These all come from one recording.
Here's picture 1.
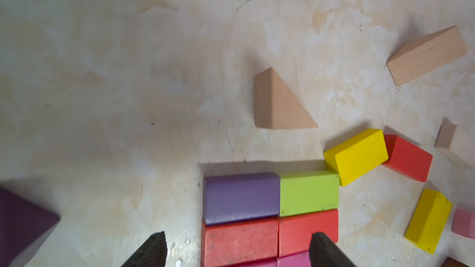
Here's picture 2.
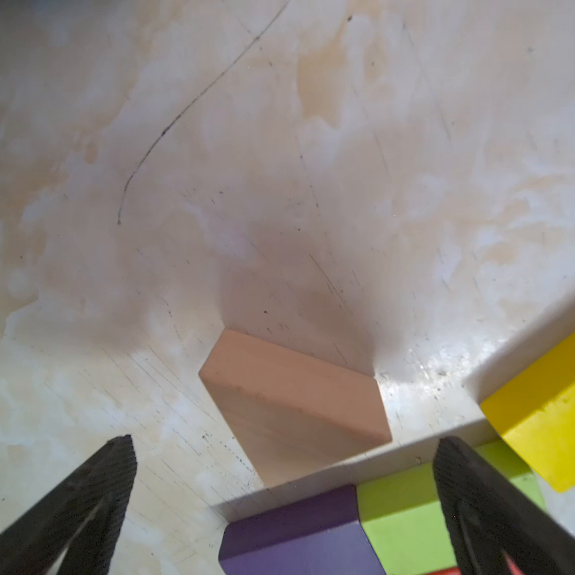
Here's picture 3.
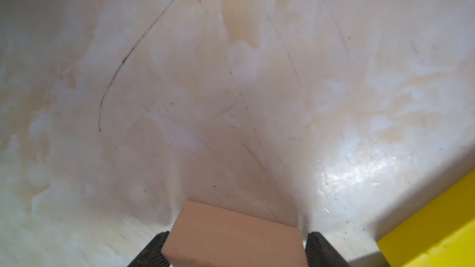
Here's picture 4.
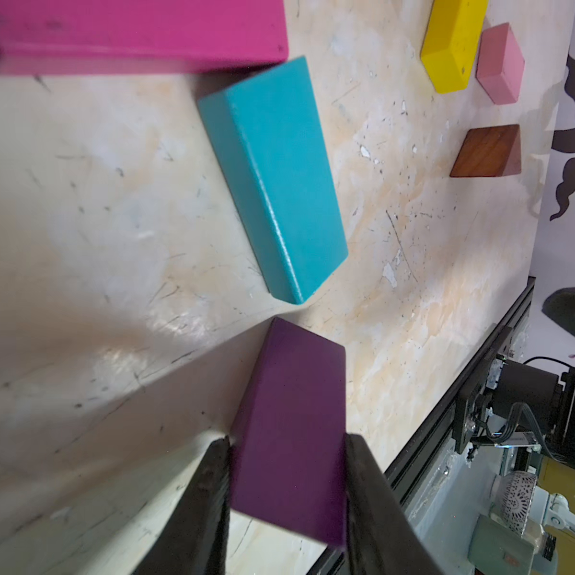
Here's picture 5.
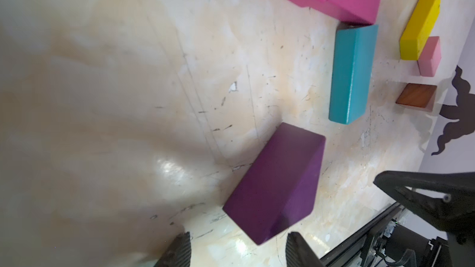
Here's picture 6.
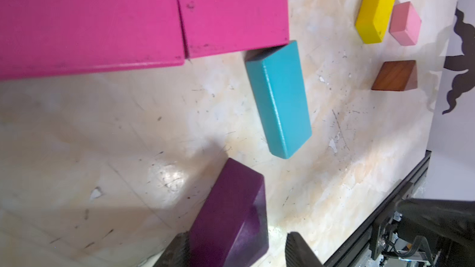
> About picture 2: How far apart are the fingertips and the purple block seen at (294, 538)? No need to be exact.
Distance is 0.05 metres.
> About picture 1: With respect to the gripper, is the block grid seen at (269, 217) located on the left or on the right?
right
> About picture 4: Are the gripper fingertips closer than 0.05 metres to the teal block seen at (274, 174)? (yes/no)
No.
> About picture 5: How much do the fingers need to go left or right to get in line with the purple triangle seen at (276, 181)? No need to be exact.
0.02 metres right, approximately.
